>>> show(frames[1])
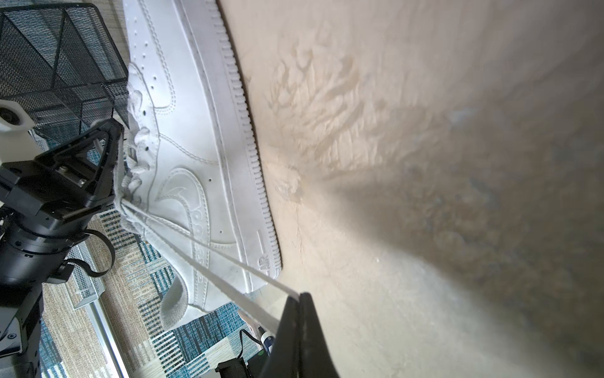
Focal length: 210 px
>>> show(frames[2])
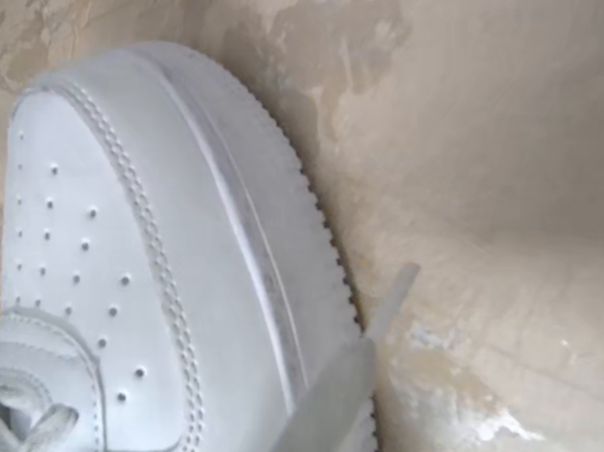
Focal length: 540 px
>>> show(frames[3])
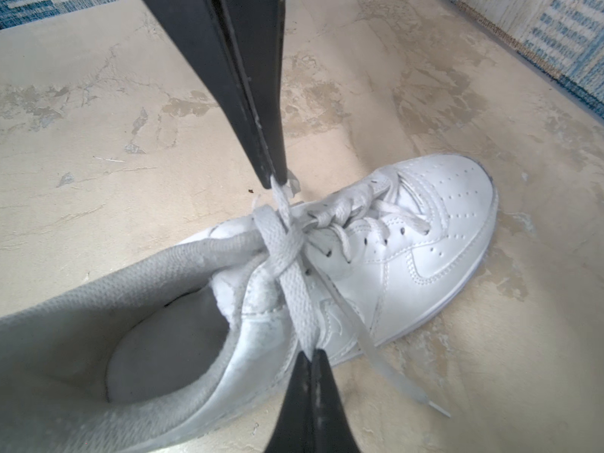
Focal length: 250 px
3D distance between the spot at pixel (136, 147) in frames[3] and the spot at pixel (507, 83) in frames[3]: 42 cm
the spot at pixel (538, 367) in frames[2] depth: 12 cm
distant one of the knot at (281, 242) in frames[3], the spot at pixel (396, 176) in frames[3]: the spot at pixel (396, 176) in frames[3]
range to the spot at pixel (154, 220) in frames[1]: 16 cm
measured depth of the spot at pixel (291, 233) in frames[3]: 10 cm
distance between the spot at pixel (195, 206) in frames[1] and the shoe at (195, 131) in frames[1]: 5 cm
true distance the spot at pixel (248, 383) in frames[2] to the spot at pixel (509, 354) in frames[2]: 6 cm
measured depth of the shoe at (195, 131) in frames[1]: 15 cm
